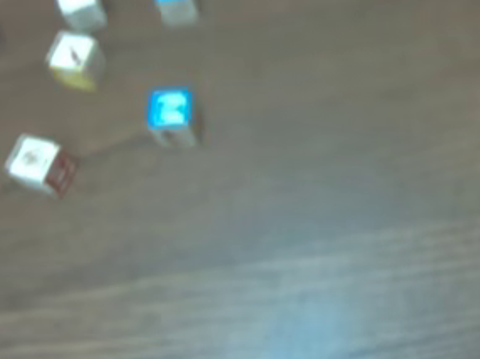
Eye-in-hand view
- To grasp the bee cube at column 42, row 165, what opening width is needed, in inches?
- Looks like 1.8 inches.
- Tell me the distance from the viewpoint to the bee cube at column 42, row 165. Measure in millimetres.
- 390 millimetres from the camera.
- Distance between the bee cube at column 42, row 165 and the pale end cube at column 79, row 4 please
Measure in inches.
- It comes to 5.9 inches.
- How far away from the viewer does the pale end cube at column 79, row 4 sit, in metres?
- I'd estimate 0.448 metres.
